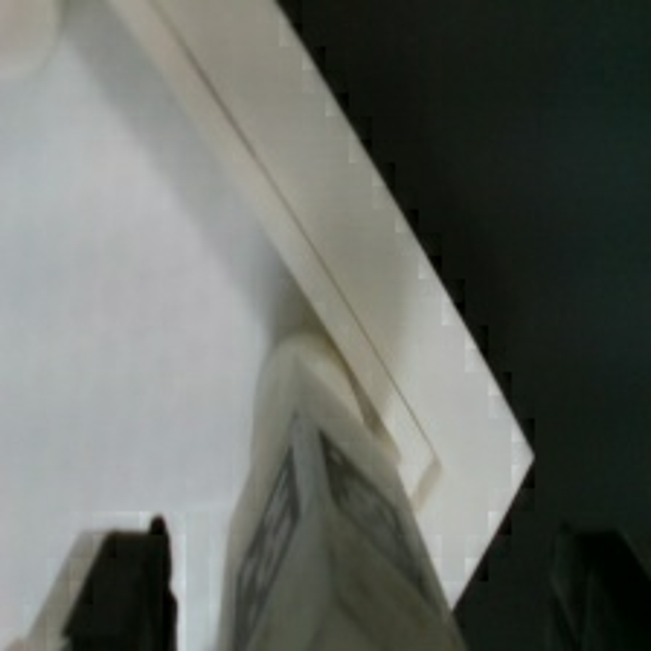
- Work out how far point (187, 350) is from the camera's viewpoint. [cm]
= 14.3
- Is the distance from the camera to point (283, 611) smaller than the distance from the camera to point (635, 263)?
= yes
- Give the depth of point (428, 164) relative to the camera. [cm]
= 14.9
